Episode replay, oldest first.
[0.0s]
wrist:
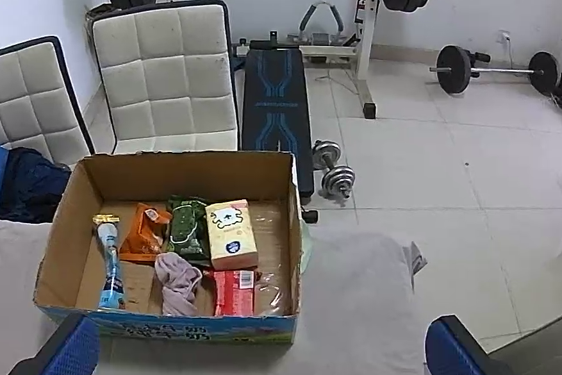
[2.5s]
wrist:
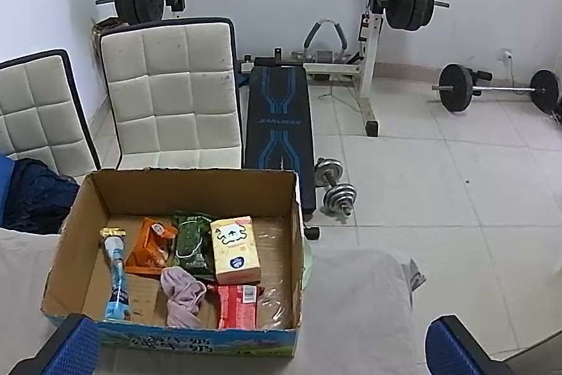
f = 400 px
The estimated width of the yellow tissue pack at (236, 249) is six centimetres.
